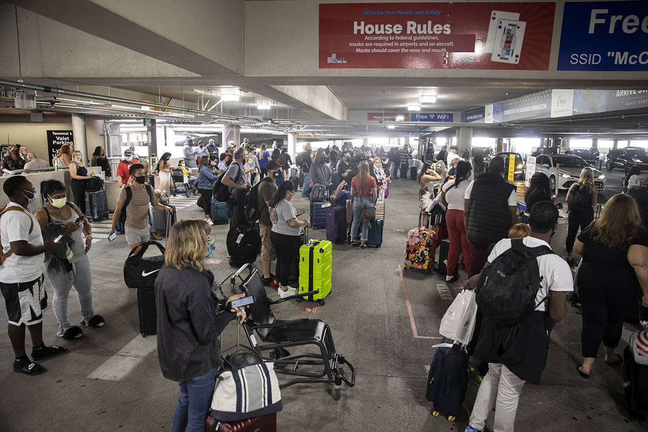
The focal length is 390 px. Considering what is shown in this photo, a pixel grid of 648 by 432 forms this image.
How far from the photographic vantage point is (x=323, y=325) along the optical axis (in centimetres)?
366

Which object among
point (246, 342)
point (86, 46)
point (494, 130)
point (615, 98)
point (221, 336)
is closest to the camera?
point (221, 336)

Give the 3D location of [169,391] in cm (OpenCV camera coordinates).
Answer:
(-135, 154, 344)

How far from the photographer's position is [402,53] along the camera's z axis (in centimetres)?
462

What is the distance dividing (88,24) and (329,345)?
11.0 ft

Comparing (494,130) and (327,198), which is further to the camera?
(494,130)

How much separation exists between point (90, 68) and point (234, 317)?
170 inches

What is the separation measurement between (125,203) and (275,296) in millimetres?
2369

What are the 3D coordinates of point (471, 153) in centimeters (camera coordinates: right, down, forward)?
(726, -306, 1927)

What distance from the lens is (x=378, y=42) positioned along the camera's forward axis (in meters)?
4.64

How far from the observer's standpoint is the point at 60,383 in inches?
139

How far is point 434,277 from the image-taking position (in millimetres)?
6406

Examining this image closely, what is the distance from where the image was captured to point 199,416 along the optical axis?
2.42 meters

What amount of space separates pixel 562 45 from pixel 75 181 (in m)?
10.2

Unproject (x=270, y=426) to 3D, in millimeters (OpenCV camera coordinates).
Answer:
(-332, 1311, 2445)

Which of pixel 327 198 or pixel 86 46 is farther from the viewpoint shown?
pixel 327 198

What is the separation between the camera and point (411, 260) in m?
6.62

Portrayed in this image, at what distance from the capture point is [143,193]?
5.36 metres

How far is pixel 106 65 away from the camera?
502cm

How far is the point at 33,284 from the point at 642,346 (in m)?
5.31

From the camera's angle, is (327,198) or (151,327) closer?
(151,327)

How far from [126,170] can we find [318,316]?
23.9 feet

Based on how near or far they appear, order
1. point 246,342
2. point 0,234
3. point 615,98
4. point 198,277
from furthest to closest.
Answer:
point 615,98, point 246,342, point 0,234, point 198,277
